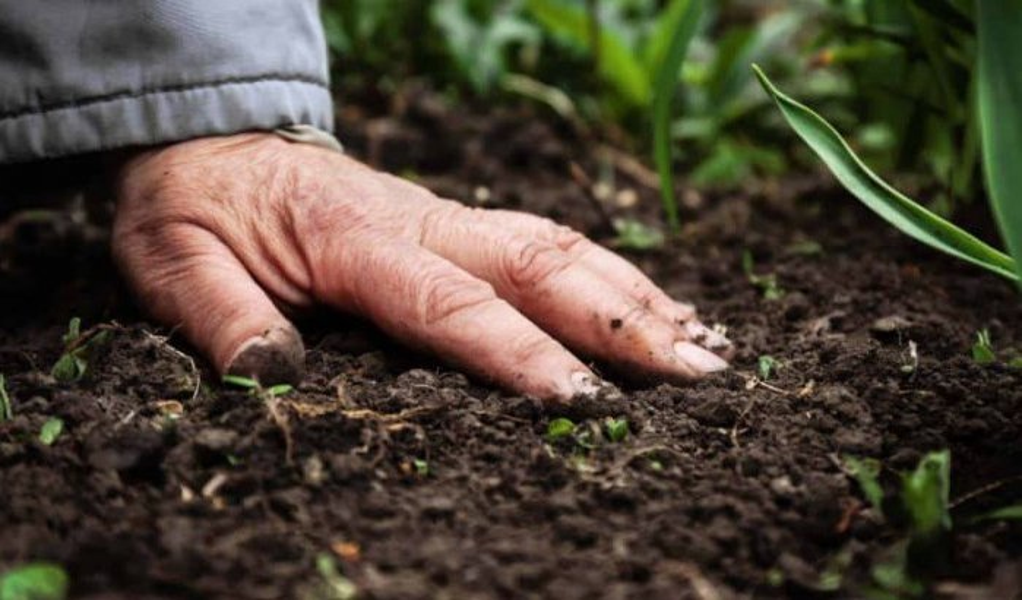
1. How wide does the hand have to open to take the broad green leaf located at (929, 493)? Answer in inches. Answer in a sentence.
The physical width of the broad green leaf located at (929, 493) comes out to 0.4 in.
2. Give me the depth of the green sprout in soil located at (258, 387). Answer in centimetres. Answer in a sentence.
The distance from the camera to the green sprout in soil located at (258, 387) is 45.0 cm.
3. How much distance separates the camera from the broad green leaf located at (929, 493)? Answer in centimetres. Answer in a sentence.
The broad green leaf located at (929, 493) has a depth from the camera of 40.5 cm.
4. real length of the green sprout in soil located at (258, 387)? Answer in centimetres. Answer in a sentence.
Judging from the image, the green sprout in soil located at (258, 387) is about 1.8 cm long.
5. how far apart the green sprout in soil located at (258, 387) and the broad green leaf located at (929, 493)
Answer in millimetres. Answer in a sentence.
The direct distance between the green sprout in soil located at (258, 387) and the broad green leaf located at (929, 493) works out to 168 mm.
